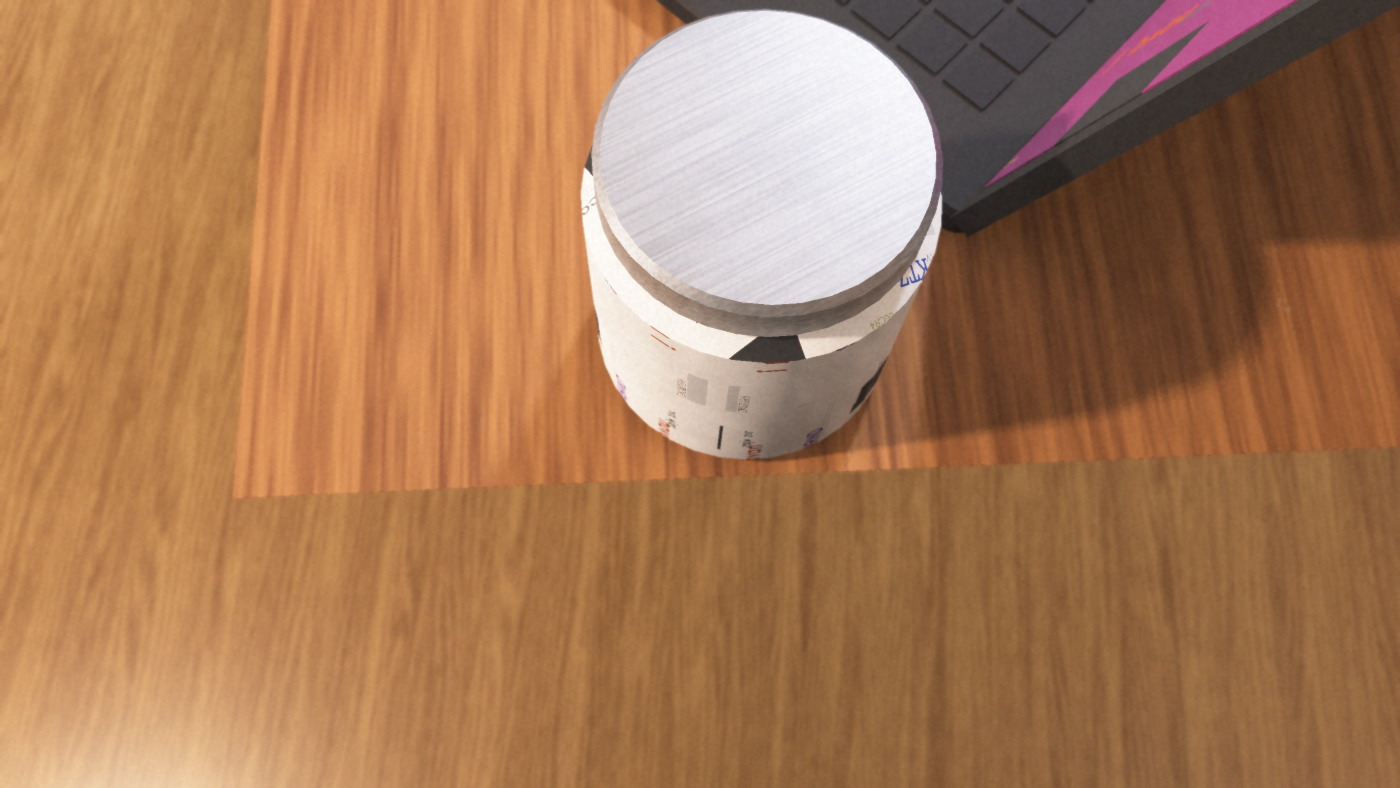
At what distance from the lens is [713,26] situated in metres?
0.29

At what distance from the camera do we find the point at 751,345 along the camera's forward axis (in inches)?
11.03

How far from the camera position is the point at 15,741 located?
1.17 m

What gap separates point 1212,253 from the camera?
15.16 inches

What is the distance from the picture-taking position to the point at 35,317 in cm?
131.6

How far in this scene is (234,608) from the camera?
1216 millimetres

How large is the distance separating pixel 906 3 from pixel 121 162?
1222 mm

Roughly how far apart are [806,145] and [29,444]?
4.014 feet

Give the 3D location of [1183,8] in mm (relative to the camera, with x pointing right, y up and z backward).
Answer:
(136, 109, -349)

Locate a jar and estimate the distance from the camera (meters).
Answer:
(757,228), 0.271 meters

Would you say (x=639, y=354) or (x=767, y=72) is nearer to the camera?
(x=767, y=72)

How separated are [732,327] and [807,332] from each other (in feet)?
0.06

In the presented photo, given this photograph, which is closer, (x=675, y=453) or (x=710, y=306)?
(x=710, y=306)

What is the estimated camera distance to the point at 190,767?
1164 millimetres

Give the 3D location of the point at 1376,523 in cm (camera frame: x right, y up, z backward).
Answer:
(69.7, -13.3, -127.5)

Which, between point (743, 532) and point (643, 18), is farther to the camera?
point (743, 532)

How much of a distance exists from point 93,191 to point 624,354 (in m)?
1.25

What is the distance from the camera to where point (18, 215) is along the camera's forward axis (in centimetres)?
135.7
